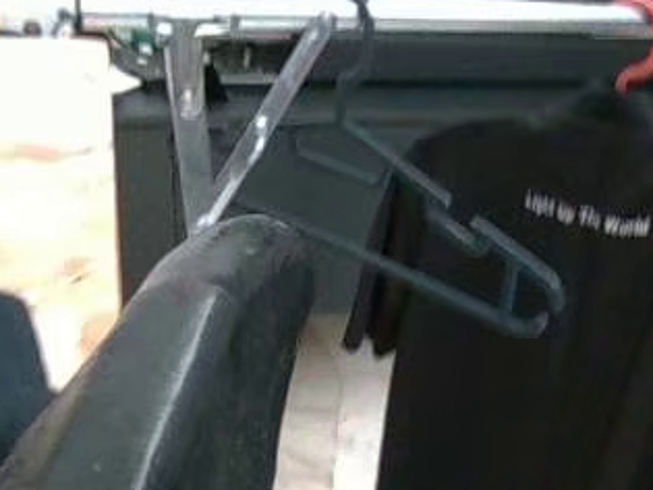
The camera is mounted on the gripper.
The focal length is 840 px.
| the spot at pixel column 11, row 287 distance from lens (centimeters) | 35.7 |
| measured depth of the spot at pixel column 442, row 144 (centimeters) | 69.9 |
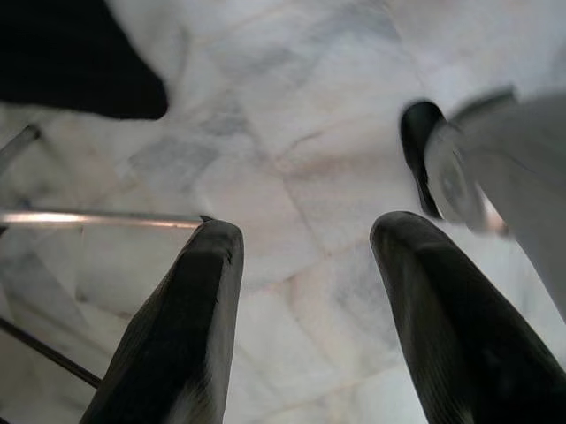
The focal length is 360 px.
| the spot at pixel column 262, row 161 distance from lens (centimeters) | 66.8 |
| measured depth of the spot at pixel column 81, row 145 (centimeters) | 81.0 |
